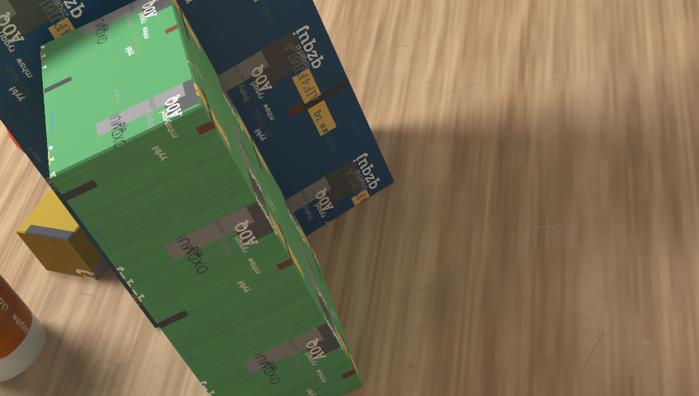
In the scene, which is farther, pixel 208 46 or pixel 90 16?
pixel 208 46

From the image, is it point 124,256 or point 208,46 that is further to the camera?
point 208,46

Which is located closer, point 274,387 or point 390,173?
point 274,387

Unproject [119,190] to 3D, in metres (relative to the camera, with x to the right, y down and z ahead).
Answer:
(-0.087, -0.003, 0.413)

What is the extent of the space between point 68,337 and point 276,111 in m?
0.18

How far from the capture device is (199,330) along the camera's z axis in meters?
0.47

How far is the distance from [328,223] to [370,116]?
0.282ft

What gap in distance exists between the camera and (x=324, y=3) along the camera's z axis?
0.77m

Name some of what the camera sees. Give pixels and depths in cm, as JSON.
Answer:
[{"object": "box", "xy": [189, 205], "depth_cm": 42.5}]

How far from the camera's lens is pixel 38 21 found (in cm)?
47.6

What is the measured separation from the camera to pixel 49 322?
2.056 feet

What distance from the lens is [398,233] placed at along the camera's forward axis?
0.58 m

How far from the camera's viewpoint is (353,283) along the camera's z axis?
56.4cm

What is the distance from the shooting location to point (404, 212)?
58.8 cm

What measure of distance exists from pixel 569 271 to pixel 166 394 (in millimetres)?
210

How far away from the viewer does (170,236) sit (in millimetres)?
432

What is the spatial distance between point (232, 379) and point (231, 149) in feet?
0.39

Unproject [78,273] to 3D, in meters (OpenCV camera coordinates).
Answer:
(-0.159, 0.044, 0.642)
